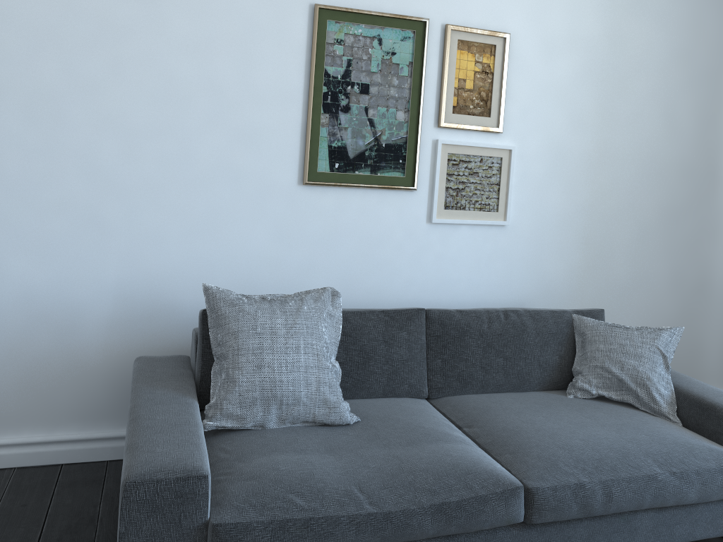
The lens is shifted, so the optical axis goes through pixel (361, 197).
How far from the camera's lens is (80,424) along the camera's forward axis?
102 inches

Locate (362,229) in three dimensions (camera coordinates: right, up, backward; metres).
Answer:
(0.01, -0.16, -2.94)

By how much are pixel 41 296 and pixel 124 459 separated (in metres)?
1.10

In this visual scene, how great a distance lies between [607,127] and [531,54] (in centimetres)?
60

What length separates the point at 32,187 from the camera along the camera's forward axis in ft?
8.17

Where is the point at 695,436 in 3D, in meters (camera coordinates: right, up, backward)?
(1.27, -0.91, -2.36)

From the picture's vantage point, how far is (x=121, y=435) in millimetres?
2632

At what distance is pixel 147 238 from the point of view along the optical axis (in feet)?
8.66

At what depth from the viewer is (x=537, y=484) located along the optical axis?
76.4 inches

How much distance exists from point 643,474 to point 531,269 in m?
1.30

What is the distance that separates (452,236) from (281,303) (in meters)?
1.10

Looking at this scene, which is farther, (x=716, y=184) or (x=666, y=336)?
(x=716, y=184)

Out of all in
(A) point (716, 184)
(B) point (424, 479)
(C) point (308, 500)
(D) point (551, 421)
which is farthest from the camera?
(A) point (716, 184)

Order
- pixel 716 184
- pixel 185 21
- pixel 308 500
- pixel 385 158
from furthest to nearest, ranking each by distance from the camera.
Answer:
1. pixel 716 184
2. pixel 385 158
3. pixel 185 21
4. pixel 308 500

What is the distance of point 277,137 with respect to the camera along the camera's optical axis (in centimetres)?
279

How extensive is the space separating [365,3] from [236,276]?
1380mm

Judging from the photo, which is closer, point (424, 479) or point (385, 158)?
point (424, 479)

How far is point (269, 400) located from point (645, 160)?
8.11ft

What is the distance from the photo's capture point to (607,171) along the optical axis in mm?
3359

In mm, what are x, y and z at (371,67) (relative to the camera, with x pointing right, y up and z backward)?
(44, 605, -2902)

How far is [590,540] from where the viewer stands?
6.66ft

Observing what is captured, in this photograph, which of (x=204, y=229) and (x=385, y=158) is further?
(x=385, y=158)

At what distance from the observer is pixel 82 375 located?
2.59 meters
